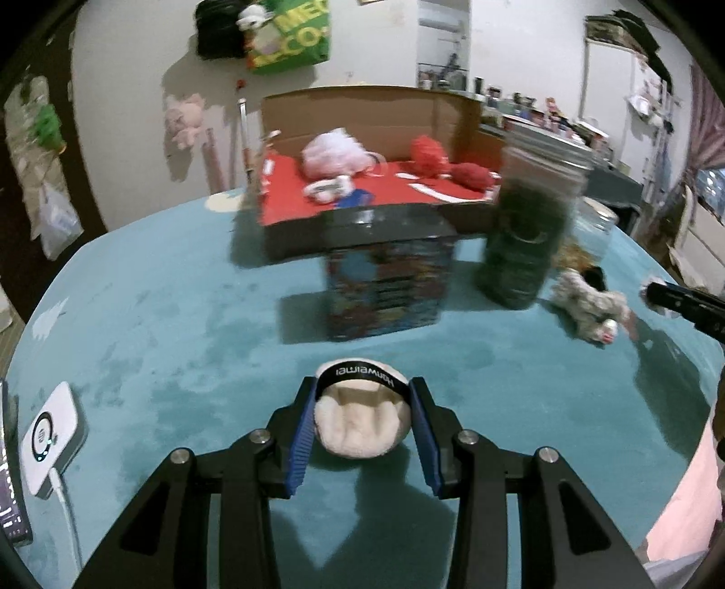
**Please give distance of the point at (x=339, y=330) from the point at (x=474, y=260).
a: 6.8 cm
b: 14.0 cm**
b

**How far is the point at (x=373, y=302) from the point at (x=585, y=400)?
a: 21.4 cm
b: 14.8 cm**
b

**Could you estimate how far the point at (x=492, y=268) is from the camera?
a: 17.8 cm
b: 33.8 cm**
a

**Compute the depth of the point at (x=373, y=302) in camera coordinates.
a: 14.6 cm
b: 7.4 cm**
a

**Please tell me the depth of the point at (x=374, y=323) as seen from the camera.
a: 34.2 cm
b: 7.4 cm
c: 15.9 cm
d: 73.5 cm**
c

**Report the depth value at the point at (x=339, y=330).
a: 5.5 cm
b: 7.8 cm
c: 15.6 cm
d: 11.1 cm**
c

